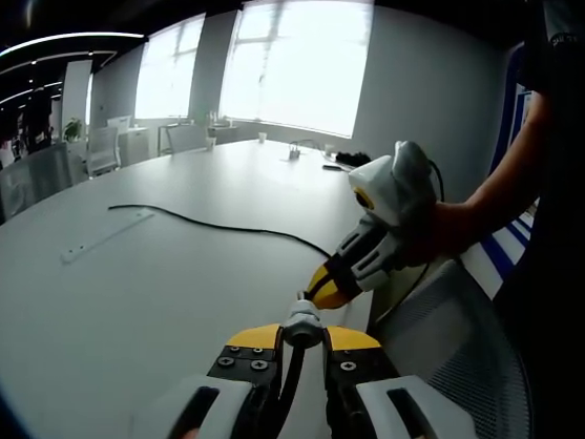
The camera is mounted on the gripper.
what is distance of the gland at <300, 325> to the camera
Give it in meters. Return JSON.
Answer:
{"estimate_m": 0.108}
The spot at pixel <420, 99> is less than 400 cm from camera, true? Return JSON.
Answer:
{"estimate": true}
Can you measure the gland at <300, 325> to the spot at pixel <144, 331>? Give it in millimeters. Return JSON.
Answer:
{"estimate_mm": 276}
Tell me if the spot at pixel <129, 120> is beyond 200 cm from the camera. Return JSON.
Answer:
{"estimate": true}
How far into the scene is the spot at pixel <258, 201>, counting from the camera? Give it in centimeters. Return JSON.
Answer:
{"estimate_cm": 70.3}
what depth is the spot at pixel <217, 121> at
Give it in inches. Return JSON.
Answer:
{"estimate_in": 108.7}
